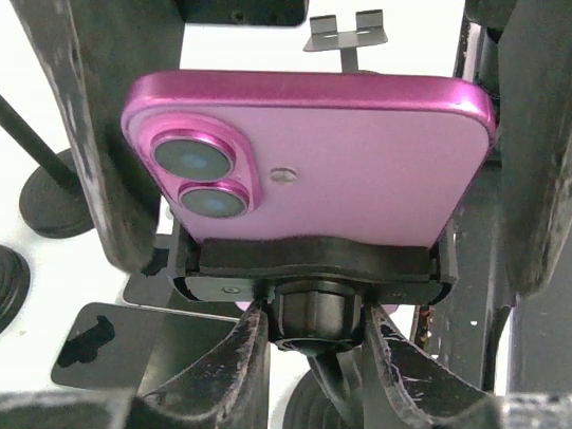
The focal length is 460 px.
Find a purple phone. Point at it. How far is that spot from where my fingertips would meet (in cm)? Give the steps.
Where the fingertips would meet: pixel (322, 308), depth: about 14.9 cm
Purple phone: pixel (284, 153), depth: about 8.6 cm
Ahead = object depth - fingertip depth = 8.6 - 14.9 = -6.3 cm
Right of the fingertips: about -0.6 cm
Down from the fingertips: about -3.7 cm
Total distance = sqrt(ahead^2 + right^2 + down^2) = sqrt((-6.3)^2 + (-0.6)^2 + (-3.7)^2) = 7.3 cm
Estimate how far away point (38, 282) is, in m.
0.412
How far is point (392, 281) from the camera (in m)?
0.119
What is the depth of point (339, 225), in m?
0.111
